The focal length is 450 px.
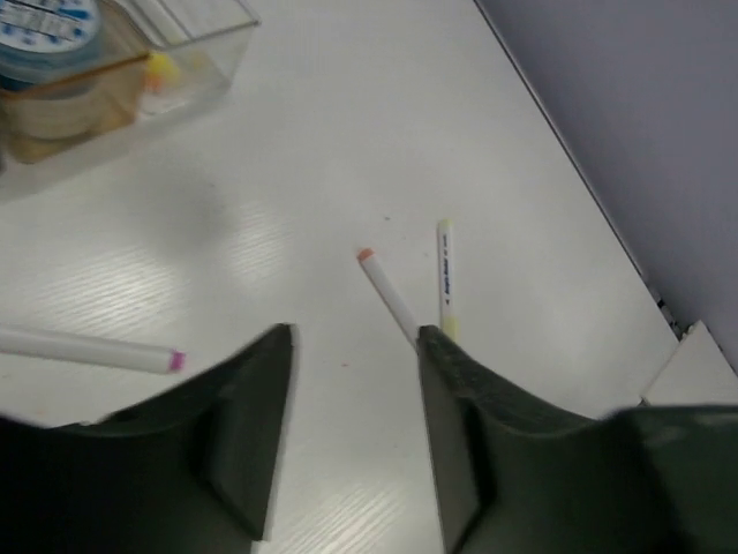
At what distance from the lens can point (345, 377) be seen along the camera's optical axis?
0.314m

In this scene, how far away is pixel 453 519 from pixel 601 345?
442 mm

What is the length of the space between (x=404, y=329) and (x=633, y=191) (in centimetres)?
41.2

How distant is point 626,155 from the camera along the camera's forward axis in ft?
1.850

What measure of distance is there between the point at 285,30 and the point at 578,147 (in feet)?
1.350

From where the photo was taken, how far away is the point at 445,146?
1.476 ft

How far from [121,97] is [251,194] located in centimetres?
9.8

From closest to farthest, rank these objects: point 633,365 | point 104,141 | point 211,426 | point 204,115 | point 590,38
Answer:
point 211,426 < point 104,141 < point 204,115 < point 633,365 < point 590,38

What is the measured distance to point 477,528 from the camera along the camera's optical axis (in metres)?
0.074

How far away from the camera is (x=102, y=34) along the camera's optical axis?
0.236 meters

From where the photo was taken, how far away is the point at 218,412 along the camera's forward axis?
0.080 meters

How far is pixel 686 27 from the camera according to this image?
1.566 ft

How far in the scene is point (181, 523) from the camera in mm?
69

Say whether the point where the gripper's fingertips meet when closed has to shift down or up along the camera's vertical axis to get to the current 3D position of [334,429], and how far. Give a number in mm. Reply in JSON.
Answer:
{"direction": "down", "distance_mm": 80}

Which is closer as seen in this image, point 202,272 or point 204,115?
point 202,272

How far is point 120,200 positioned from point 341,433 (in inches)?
8.06

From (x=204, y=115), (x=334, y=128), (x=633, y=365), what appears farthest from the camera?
(x=633, y=365)

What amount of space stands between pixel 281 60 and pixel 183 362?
0.873 feet

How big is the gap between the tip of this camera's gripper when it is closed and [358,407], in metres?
0.176

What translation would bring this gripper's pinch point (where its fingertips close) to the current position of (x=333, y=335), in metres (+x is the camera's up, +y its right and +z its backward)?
(-0.020, -0.021, -0.171)

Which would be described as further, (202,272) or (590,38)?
(590,38)

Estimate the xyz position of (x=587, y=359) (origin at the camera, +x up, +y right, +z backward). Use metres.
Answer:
(-0.076, 0.216, -0.450)

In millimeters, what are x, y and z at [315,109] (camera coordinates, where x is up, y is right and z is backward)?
(148, -48, -382)

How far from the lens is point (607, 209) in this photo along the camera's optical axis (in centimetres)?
57.2

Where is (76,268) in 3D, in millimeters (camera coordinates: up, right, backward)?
(9, -168, -254)

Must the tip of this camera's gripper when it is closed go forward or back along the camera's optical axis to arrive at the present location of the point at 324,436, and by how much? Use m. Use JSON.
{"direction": "forward", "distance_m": 0.143}

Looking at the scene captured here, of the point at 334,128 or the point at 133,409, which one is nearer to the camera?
the point at 133,409
